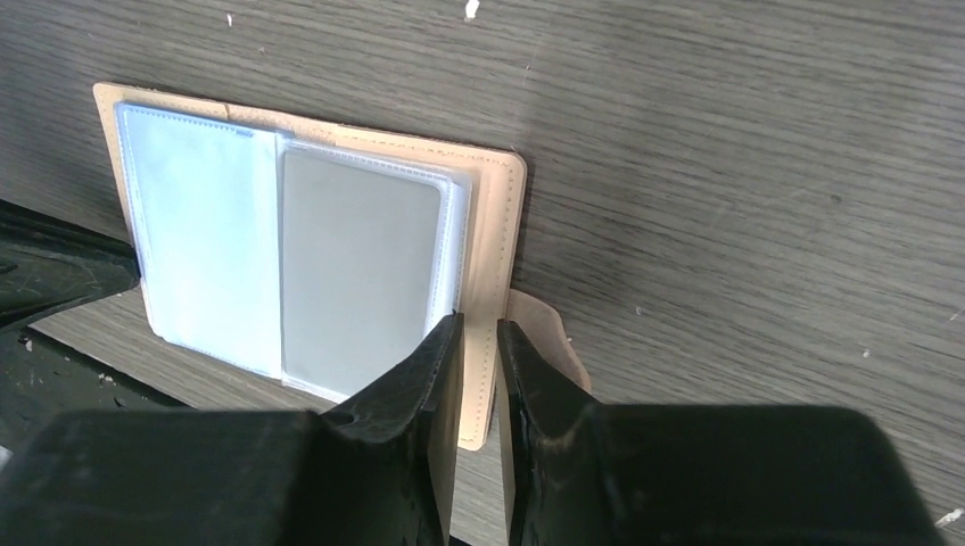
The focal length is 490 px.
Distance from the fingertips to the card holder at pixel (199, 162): 11.0 cm.
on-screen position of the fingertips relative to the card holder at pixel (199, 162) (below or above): Below.
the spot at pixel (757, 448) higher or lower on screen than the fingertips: Lower.
